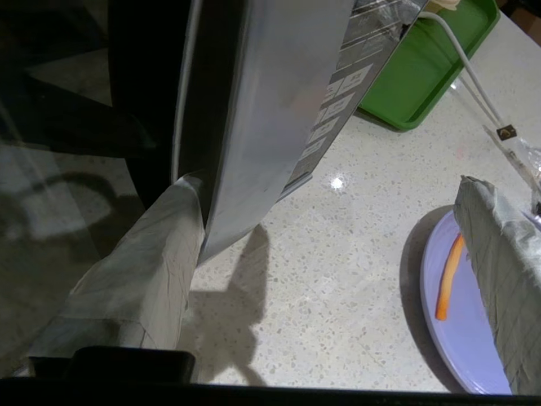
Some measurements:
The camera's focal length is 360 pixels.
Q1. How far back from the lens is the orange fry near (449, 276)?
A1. Around 11.9in.

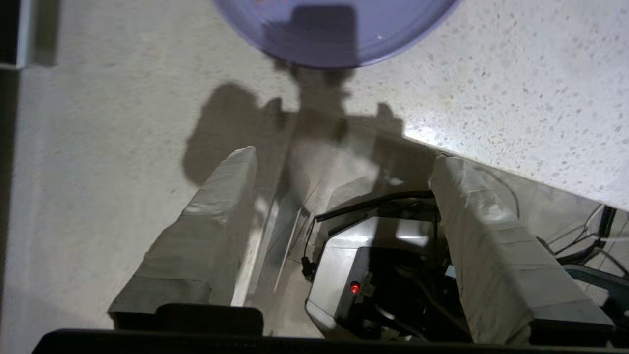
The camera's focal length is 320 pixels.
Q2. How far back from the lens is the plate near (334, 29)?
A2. Around 9.5in.

